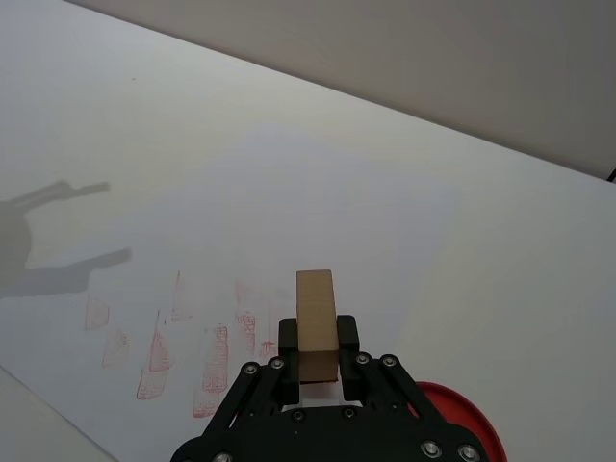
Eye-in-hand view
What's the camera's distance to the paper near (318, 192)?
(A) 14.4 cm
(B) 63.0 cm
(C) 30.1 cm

(C)

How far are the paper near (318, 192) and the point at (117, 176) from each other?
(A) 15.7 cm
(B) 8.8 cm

(A)

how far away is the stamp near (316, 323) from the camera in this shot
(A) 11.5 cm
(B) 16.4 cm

(B)

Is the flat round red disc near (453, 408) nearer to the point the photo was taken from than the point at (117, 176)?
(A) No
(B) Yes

(B)

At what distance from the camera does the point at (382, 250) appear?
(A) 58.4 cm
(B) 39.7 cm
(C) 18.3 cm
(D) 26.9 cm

(D)

